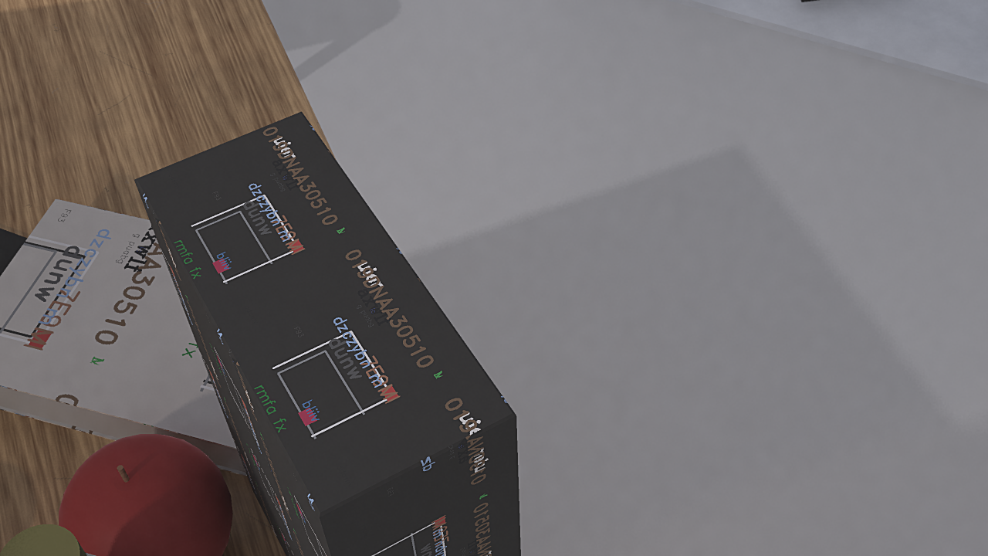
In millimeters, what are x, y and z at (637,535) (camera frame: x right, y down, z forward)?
(176, 315, 1489)

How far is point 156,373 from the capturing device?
0.607 meters

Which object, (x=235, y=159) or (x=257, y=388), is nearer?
(x=257, y=388)

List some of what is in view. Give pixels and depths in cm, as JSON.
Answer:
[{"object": "box", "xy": [333, 357], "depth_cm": 37.0}]

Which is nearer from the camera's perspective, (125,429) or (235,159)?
(235,159)

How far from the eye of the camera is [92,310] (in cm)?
63.3

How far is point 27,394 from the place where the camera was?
608 mm

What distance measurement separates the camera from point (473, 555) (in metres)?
0.407

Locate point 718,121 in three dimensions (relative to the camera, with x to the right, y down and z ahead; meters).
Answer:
(0.357, -0.249, 1.933)

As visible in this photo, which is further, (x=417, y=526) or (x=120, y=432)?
(x=120, y=432)

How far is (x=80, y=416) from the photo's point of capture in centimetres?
60.9

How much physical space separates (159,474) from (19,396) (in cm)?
13.2

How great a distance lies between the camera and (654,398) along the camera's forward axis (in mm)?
1612

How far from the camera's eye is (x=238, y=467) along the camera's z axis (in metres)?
0.598

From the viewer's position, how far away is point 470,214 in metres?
1.826

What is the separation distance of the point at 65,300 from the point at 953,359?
131.0 centimetres

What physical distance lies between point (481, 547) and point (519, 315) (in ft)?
4.267

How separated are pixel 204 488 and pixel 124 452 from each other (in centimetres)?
3.8
